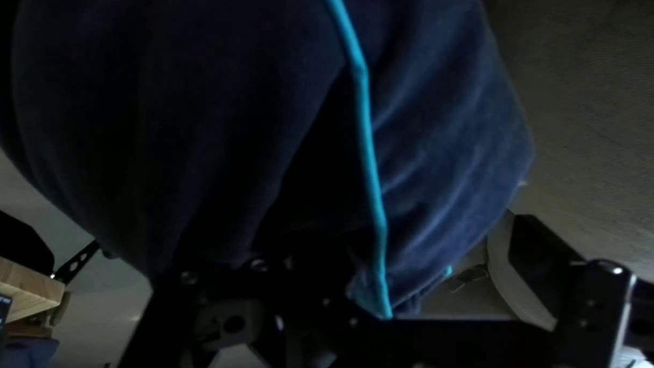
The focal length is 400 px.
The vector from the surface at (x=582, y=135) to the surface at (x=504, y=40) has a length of 0.163m.
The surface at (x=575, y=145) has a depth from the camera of 0.521m.
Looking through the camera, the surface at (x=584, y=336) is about 0.079m away.
